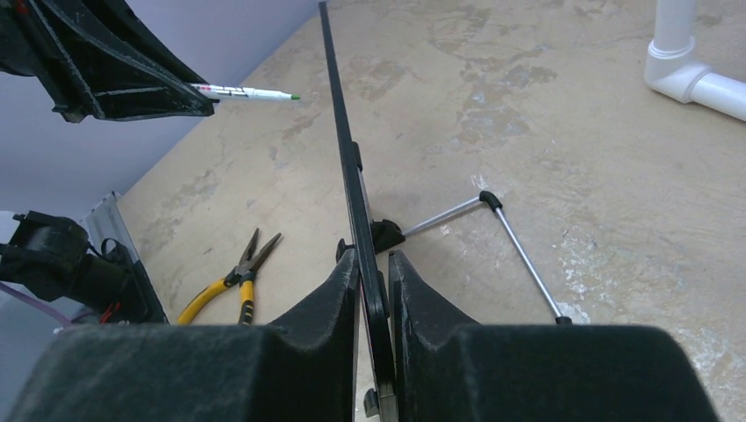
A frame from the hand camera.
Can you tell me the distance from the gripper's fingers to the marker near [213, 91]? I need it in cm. 23.1 cm
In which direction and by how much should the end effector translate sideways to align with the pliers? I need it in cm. left by 16.2 cm
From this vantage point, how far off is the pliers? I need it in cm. 45.4 cm
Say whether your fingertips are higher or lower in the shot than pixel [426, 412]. higher
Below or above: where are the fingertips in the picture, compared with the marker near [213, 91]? below
